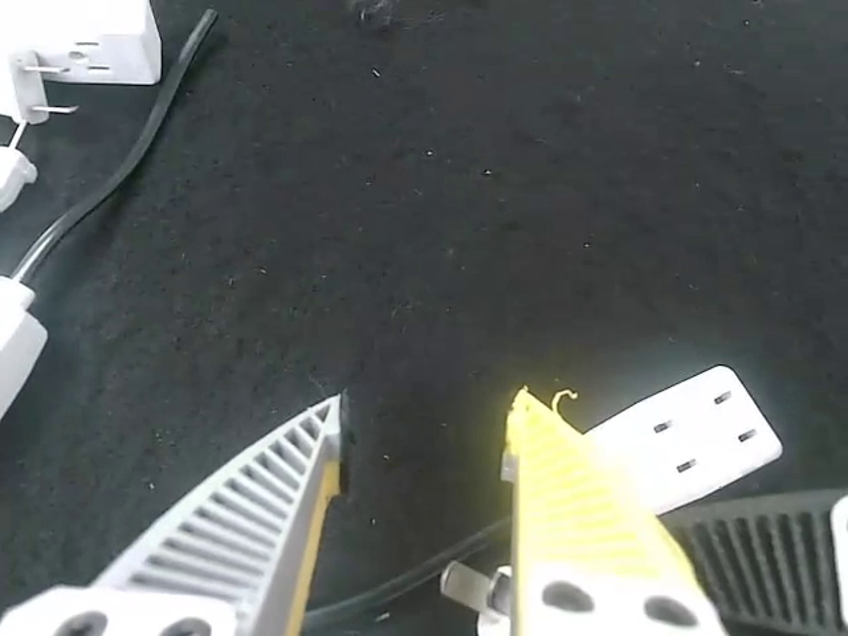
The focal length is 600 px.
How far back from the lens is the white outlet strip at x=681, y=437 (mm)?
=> 168 millimeters
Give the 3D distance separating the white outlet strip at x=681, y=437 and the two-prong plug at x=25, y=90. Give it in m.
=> 0.23 meters
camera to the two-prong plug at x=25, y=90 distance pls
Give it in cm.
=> 20 centimeters
